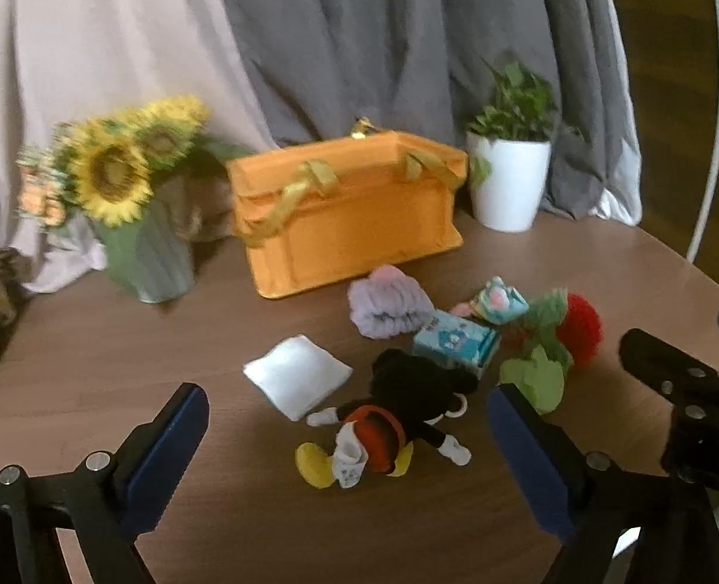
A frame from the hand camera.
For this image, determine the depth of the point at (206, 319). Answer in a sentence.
From where the picture was taken, the point at (206, 319) is about 41.6 centimeters away.

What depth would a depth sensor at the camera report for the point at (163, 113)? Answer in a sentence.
The distance between the lens and the point at (163, 113) is 37.3 centimeters.

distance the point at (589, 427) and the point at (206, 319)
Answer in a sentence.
Measured point to point, the point at (589, 427) and the point at (206, 319) are 42.9 centimeters apart.

